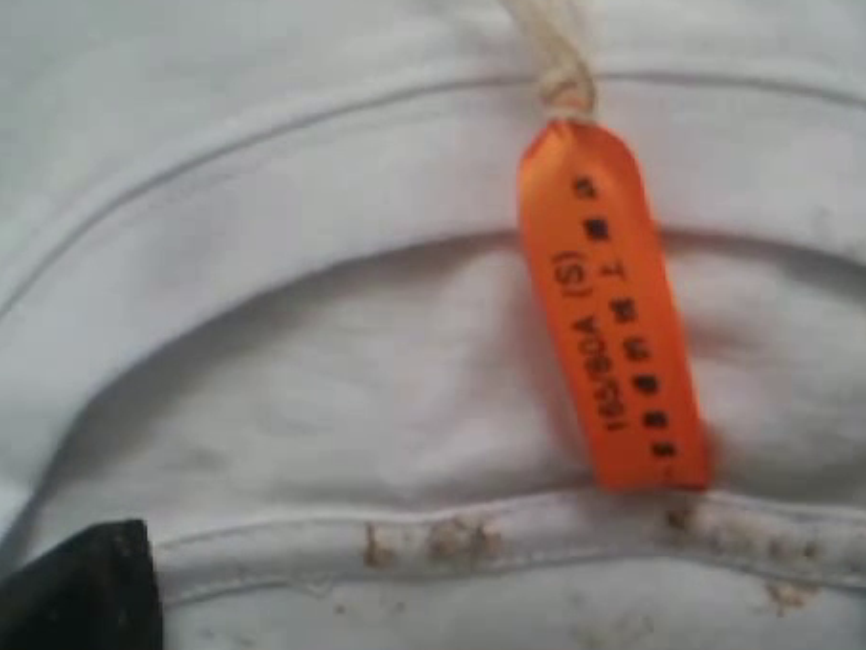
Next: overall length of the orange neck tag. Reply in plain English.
Along its longest axis, the orange neck tag measures 1.8 inches.
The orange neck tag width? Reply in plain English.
To grasp the orange neck tag, the gripper must open about 0.6 inches.
